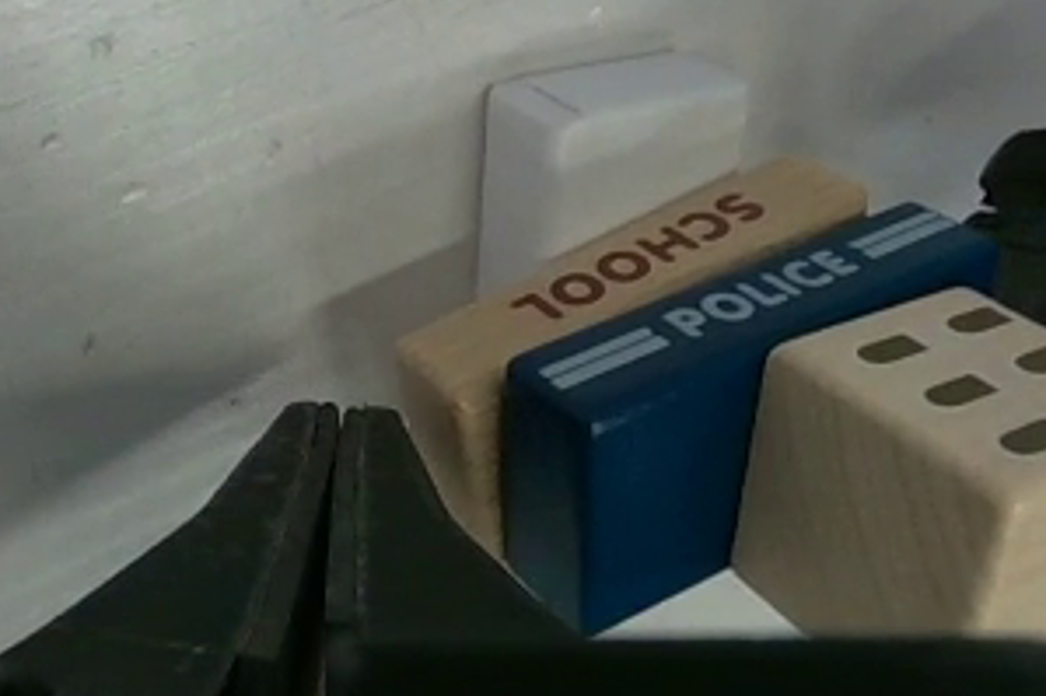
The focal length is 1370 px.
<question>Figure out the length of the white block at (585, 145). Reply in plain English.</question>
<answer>0.034 m end to end.</answer>
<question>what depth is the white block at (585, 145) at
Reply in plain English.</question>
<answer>Somewhere near 0.161 m.</answer>
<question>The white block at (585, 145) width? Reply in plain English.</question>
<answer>0.021 m wide.</answer>
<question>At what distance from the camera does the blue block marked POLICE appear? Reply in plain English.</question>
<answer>About 0.139 m.</answer>
